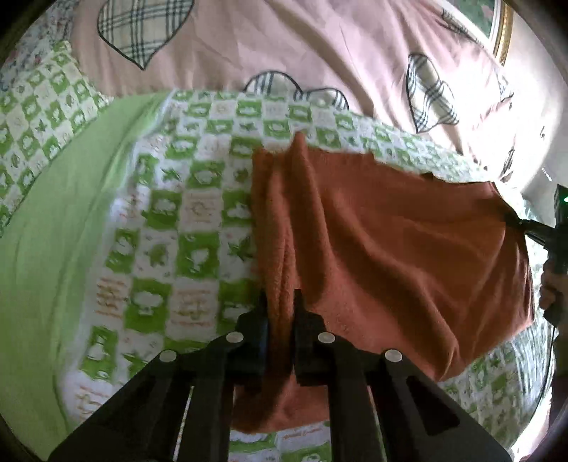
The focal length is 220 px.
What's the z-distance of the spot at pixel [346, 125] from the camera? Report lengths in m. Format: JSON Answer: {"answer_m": 0.34}
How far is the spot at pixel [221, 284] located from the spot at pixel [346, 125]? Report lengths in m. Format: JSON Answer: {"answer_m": 0.34}
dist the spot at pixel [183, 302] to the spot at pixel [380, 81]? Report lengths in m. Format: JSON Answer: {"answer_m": 0.49}
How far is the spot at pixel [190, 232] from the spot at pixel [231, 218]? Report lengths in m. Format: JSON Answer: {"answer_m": 0.04}
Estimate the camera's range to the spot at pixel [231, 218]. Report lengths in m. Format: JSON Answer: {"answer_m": 0.21}
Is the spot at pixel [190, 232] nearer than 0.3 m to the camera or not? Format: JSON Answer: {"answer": true}
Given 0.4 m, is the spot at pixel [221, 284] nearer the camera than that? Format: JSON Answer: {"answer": true}
